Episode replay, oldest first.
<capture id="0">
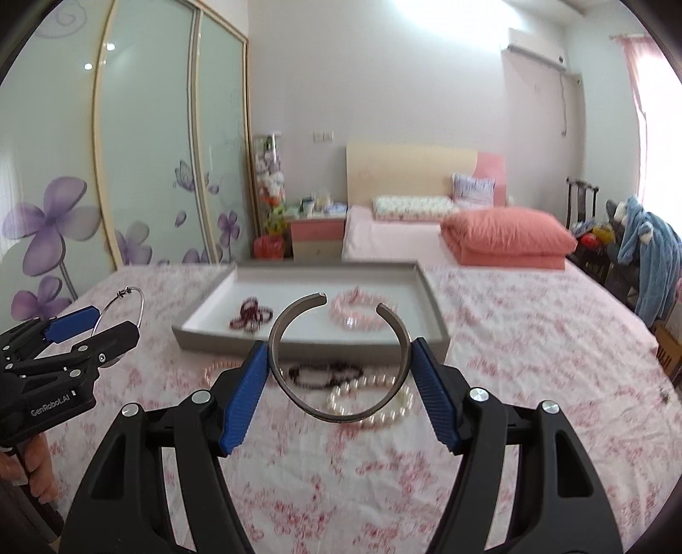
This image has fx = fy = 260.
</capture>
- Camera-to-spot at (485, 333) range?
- About 29.8 centimetres from the camera.
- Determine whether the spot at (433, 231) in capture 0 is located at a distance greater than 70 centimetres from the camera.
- Yep
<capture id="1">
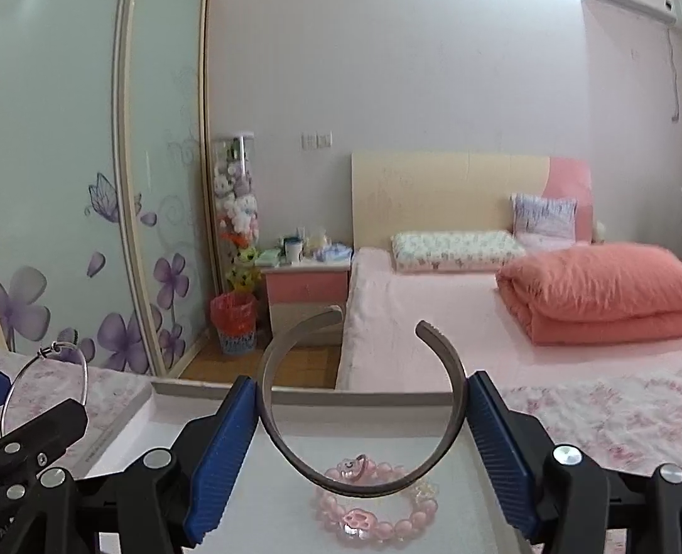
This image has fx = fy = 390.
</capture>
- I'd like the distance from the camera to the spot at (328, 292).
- Estimated at 200.9 centimetres.
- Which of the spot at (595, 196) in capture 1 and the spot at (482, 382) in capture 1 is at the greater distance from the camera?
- The more distant is the spot at (595, 196) in capture 1.
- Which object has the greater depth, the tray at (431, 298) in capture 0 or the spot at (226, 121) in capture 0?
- That would be the spot at (226, 121) in capture 0.
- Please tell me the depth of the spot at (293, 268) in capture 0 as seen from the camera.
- Around 45.1 centimetres.
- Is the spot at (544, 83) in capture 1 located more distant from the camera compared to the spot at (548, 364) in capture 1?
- Yep
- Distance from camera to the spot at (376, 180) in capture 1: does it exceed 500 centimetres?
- Nope
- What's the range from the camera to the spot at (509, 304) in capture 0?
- 35.3 centimetres or so.
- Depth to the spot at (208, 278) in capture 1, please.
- That's 228.5 centimetres.
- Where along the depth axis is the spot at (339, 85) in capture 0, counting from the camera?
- 185.9 centimetres or so.
